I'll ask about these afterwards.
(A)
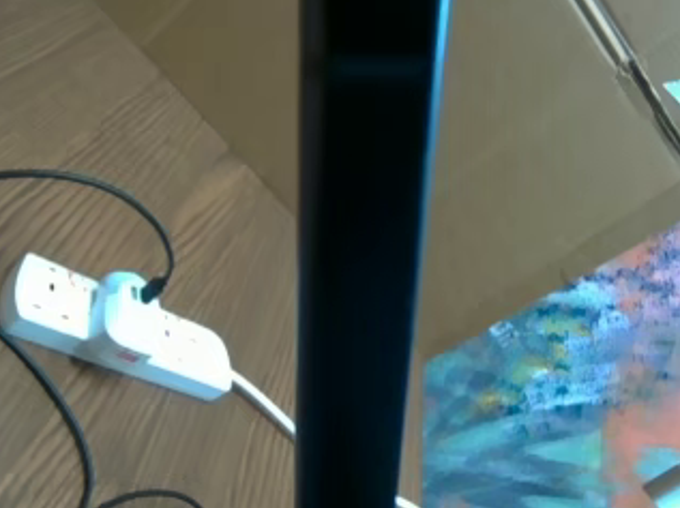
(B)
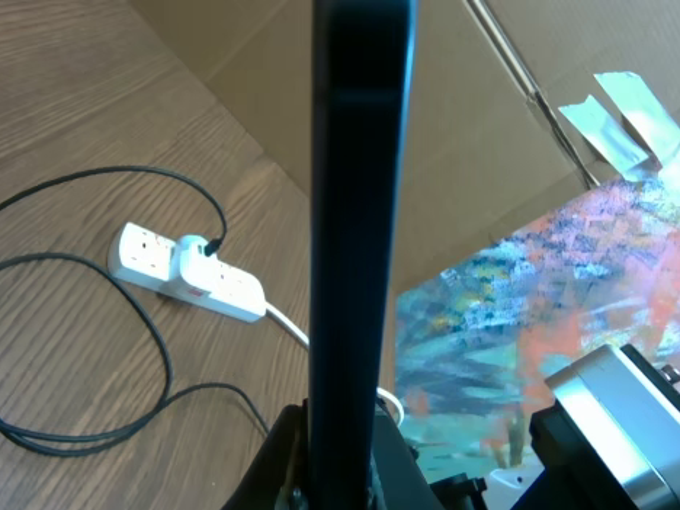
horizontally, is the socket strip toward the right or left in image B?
Left.
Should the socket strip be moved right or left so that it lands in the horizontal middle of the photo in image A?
Right.
